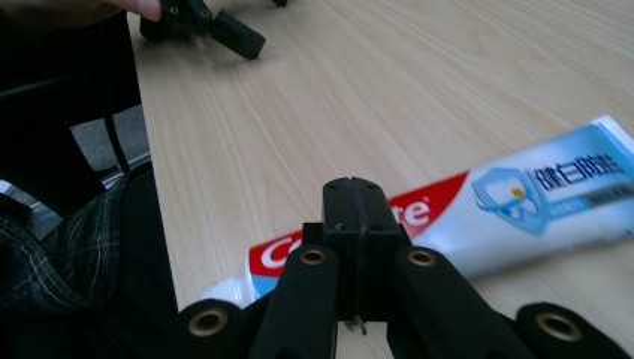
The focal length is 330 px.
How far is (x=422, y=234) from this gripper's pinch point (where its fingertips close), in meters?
0.041

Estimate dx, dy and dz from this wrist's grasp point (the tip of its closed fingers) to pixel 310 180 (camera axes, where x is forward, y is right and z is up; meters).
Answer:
(0.081, -0.013, 0.006)

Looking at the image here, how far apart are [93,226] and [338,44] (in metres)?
0.264

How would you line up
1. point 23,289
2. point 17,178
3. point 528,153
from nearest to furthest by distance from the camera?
1. point 528,153
2. point 23,289
3. point 17,178

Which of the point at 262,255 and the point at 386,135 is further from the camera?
the point at 386,135

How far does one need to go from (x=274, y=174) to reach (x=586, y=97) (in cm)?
18.4

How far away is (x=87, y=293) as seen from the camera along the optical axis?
258mm

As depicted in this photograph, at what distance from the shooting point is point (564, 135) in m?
0.154

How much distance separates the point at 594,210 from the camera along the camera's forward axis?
0.131 meters

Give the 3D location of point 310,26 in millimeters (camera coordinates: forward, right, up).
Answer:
(284, -5, 134)

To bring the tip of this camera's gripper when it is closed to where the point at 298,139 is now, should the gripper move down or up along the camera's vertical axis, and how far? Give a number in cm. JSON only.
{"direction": "up", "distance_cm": 3.2}

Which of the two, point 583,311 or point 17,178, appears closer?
point 583,311

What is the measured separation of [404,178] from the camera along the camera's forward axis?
18.0 centimetres

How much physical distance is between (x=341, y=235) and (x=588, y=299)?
0.401ft

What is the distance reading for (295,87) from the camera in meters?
0.243

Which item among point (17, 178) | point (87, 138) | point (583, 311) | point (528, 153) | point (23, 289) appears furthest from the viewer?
point (87, 138)

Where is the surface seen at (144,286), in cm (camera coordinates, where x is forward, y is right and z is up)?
(26.0, -13.8, -8.6)

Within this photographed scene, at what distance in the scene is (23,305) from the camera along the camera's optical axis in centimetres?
23.0

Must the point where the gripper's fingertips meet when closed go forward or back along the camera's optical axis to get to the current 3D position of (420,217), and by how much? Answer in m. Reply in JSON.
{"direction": "forward", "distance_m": 0.021}

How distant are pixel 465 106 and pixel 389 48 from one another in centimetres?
8.0

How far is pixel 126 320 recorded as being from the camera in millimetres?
251

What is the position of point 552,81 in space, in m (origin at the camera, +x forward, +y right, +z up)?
(0.193, 0.141, 0.058)

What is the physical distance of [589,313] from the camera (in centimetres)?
12.8

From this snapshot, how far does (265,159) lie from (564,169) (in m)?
0.158

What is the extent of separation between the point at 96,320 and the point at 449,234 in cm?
26.8

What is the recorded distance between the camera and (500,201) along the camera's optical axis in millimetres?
135
